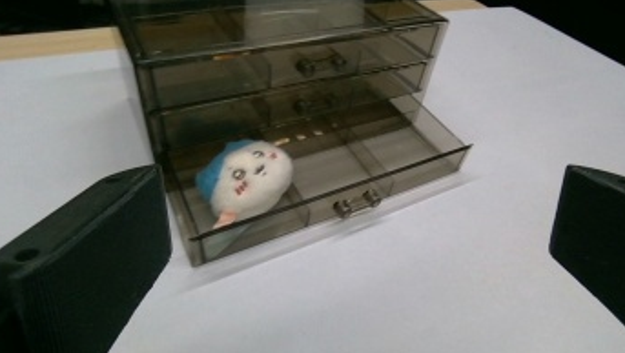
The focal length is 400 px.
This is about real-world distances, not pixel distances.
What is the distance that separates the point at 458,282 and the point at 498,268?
0.116 feet

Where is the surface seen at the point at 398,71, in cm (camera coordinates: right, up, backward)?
(7.0, 8.5, -31.7)

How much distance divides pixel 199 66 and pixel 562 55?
523mm

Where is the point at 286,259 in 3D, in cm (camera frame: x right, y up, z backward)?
(-1.6, -5.4, -25.8)

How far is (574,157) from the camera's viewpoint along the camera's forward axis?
0.368m

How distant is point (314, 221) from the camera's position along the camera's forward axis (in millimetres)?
275

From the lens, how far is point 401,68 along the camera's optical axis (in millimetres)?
315

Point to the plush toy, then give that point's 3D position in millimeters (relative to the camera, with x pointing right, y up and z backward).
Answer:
[245, 179], at (-42, -2, -252)

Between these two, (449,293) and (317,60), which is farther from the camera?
(317,60)

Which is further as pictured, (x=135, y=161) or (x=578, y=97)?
(x=578, y=97)

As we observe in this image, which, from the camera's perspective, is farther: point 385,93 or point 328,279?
point 385,93

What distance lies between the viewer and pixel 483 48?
52.0cm

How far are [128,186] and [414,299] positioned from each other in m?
0.208

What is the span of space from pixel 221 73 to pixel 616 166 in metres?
0.375

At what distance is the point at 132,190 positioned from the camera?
0.254 ft

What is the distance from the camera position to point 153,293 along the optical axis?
0.767 feet

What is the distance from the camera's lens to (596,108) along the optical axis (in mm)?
441

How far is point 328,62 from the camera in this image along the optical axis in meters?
0.276
